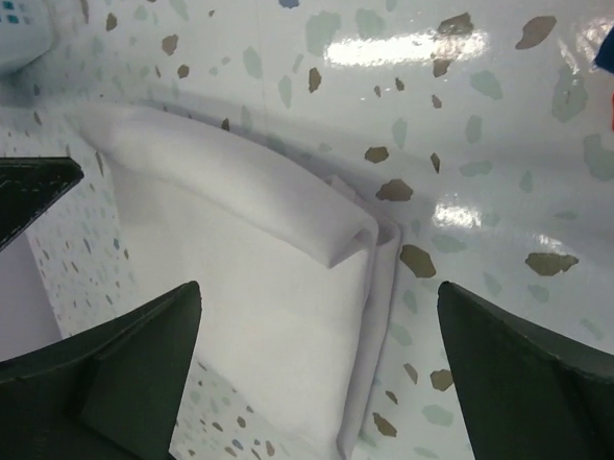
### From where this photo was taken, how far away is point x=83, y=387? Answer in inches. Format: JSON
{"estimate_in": 3.0}

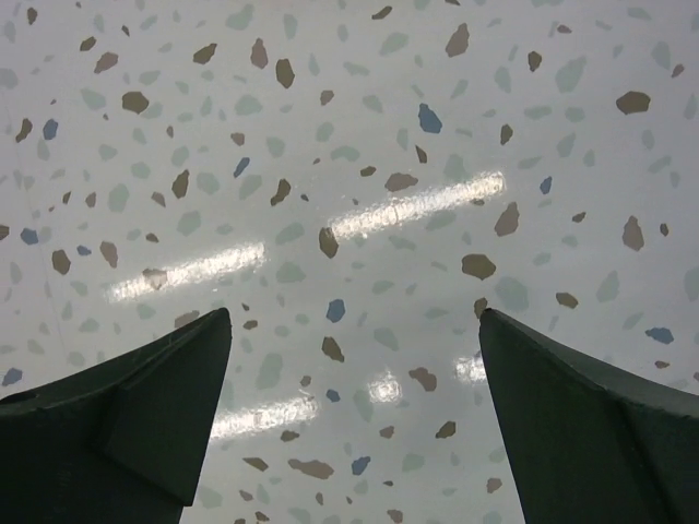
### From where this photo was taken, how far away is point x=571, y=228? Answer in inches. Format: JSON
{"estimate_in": 10.4}

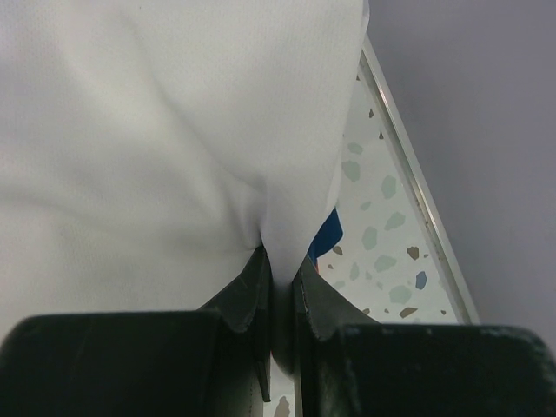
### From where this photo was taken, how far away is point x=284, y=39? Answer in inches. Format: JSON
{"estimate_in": 4.9}

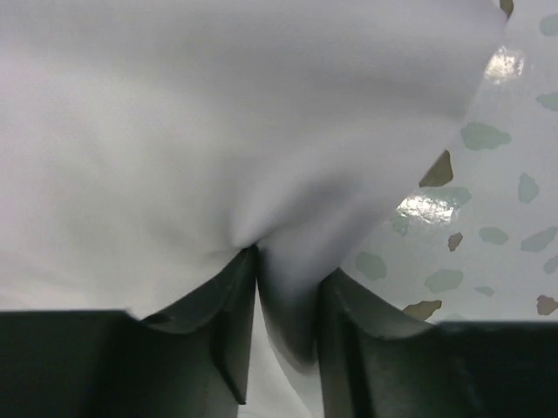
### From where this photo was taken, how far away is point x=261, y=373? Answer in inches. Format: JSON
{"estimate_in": 6.5}

